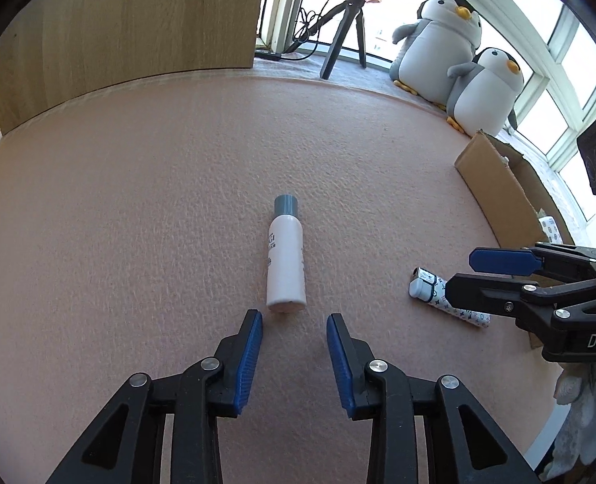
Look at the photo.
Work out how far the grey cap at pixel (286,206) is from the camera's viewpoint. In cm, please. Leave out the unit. 15.1
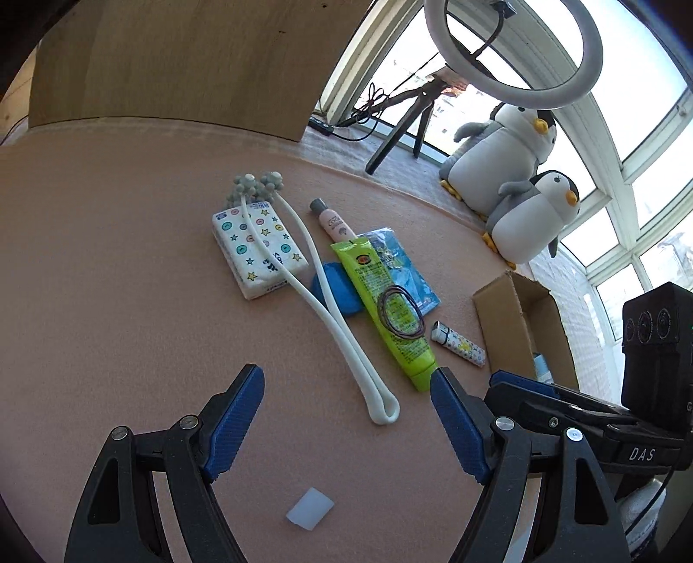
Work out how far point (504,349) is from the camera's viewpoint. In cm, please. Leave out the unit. 27.1
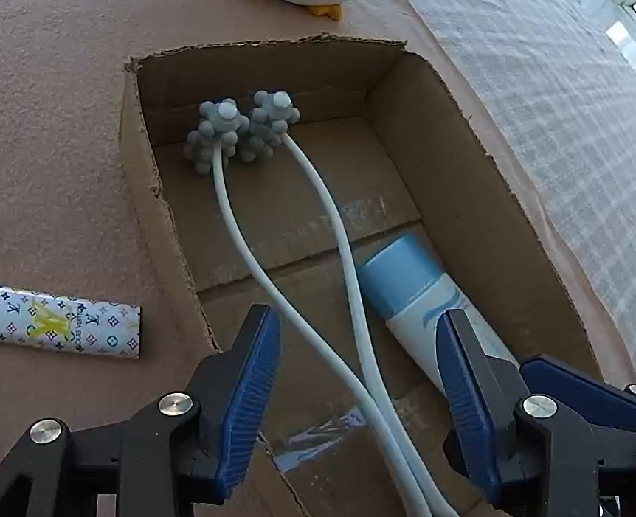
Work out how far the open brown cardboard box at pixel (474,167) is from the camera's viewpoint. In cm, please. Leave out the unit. 23.7
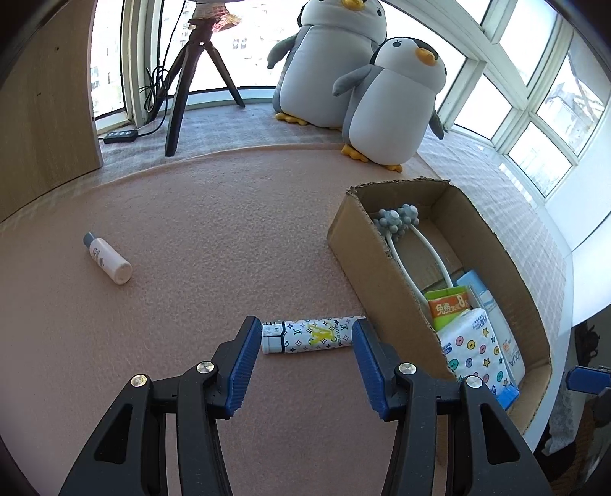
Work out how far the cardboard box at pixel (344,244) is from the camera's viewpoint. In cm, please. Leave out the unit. 19.2
